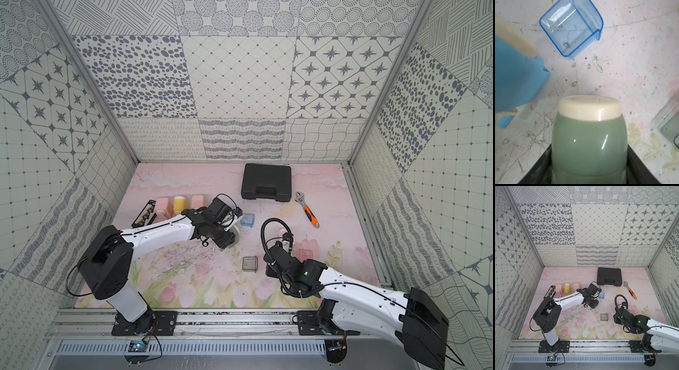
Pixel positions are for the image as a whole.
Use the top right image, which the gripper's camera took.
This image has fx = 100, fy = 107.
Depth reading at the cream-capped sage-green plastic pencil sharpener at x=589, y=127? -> 5.9 cm.
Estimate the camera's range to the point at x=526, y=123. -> 14.8 cm.
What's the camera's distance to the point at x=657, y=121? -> 14.5 cm.
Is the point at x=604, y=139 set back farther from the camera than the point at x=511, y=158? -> No.
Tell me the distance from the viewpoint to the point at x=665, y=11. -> 13.5 cm.
